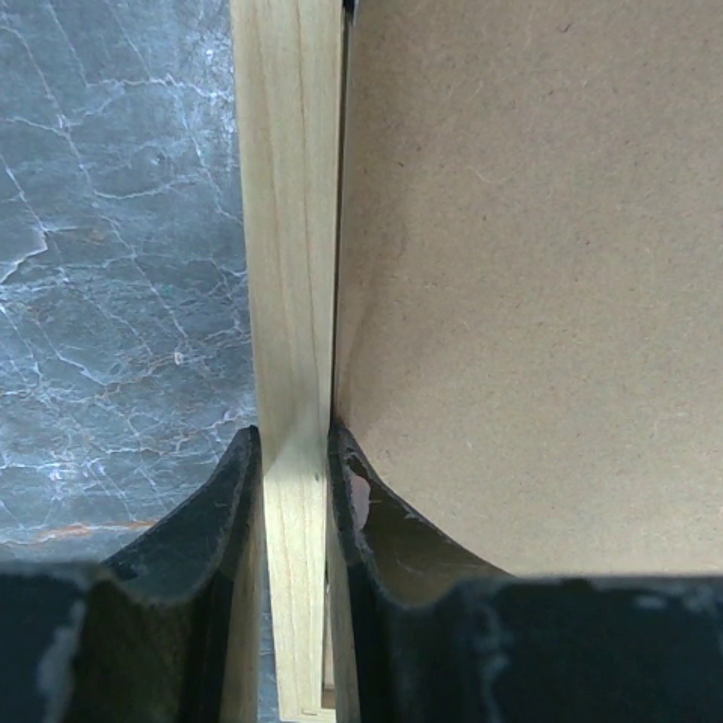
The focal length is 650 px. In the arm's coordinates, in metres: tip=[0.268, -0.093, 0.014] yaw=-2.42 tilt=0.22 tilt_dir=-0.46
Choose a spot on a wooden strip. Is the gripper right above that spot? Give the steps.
Wooden strip: pixel (288, 45)
Going straight down, the gripper lands at: (297, 444)
Gap right in the image ~ 0.000 m
Gap up in the image ~ 0.084 m
Image right, in the arm's axes = (cos(yaw), sin(yaw)) = (cos(-2.42), sin(-2.42)) = (-0.751, -0.661)
Image up, in the arm's axes = (-sin(yaw), cos(yaw)) = (0.661, -0.751)
Move = gap right * image right + gap up * image up = 0.000 * (-0.751, -0.661) + 0.084 * (0.661, -0.751) = (0.056, -0.063) m
Target = tip + move = (0.268, -0.093) + (0.056, -0.063) = (0.324, -0.156) m
Distance to move = sqrt(0.056**2 + (-0.063)**2) = 0.084 m
Lined up (within 0.02 m)? 0.084 >= 0.02, so no
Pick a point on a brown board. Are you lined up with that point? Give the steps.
Brown board: pixel (634, 335)
Going straight down, the gripper lands at: (297, 444)
Gap right in the image ~ 0.064 m
Gap up in the image ~ 0.035 m
Image right, in the arm's axes = (cos(yaw), sin(yaw)) = (cos(-2.42), sin(-2.42)) = (-0.751, -0.661)
Image up, in the arm's axes = (-sin(yaw), cos(yaw)) = (0.661, -0.751)
Move = gap right * image right + gap up * image up = 0.064 * (-0.751, -0.661) + 0.035 * (0.661, -0.751) = (-0.025, -0.069) m
Target = tip + move = (0.268, -0.093) + (-0.025, -0.069) = (0.243, -0.162) m
Distance to move = sqrt((-0.025)**2 + (-0.069)**2) = 0.073 m
Lined up (within 0.02 m)? 0.073 >= 0.02, so no
